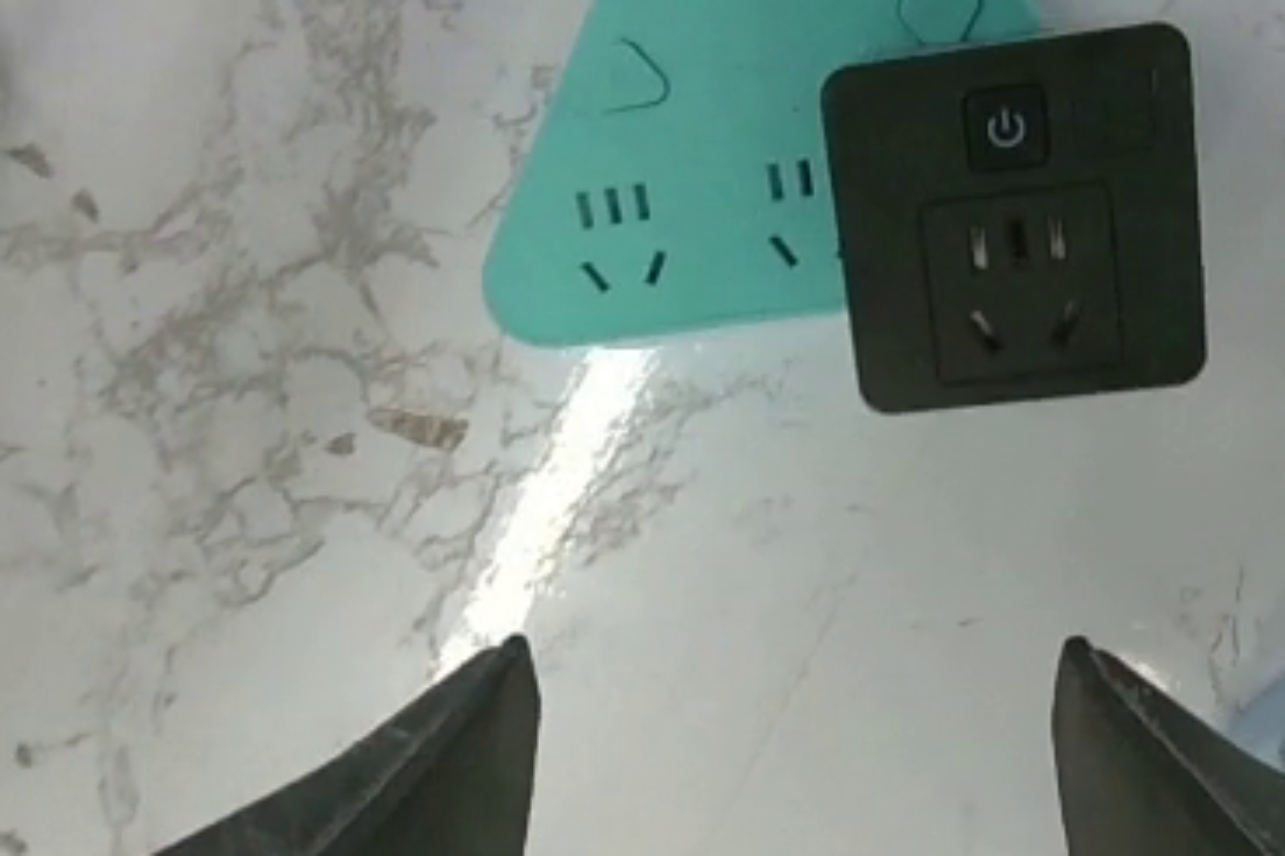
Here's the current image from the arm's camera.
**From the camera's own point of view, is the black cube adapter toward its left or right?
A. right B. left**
A.

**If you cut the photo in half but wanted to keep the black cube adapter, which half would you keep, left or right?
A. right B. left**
A.

